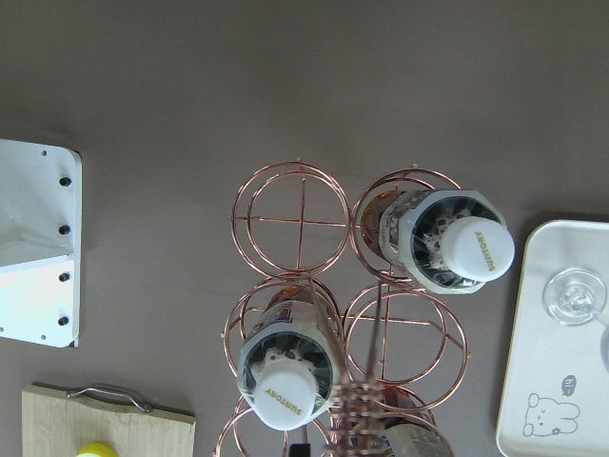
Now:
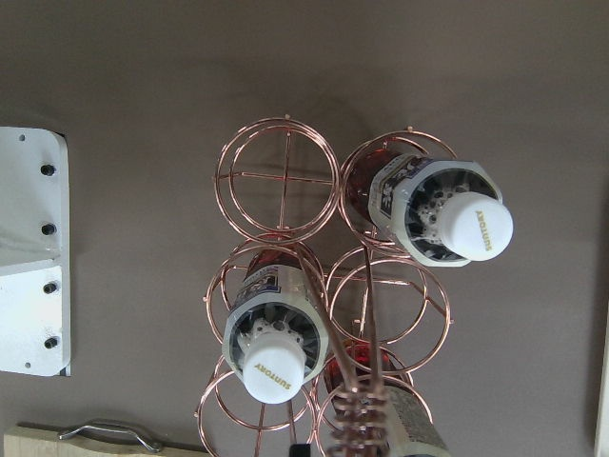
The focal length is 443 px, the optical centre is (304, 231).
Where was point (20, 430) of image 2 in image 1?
[35, 388]
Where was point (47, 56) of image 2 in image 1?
[66, 85]
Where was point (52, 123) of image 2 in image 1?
[69, 142]
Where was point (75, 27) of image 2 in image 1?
[91, 63]
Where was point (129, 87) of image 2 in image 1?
[136, 118]
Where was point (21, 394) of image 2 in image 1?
[37, 359]
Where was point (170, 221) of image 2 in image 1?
[165, 231]
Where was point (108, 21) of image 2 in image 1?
[119, 61]
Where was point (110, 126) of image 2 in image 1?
[118, 149]
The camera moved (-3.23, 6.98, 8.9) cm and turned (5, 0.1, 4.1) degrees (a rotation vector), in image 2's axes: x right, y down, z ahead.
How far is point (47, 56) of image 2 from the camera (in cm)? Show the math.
Same point in image 1: (66, 85)
Lens distortion: small
Corrected for the turn = (66, 85) rotated by (-5, -0.1, -4.1) degrees = (62, 143)
Shift in y = 143 − 56 = 87 px
Pixels from centre = 143 − 231 = -88 px
Depth = (focal length × move down − pixels from centre × move ahead) / shift = (443 × 6.98 − (-88) × 8.9) / 87 = (3092.14 − (-783.2)) / 87 = 3875.34 / 87 = 44.5 cm
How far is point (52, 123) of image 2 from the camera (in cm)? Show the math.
Same point in image 1: (69, 142)
Lens distortion: small
Corrected for the turn = (69, 142) rotated by (-5, -0.1, -4.1) degrees = (66, 198)
Shift in y = 198 − 123 = 75 px
Pixels from centre = 198 − 231 = -33 px
Depth = (focal length × move down − pixels from centre × move ahead) / shift = (443 × 6.98 − (-33) × 8.9) / 75 = (3092.14 − (-293.7)) / 75 = 3385.84 / 75 = 45.1 cm
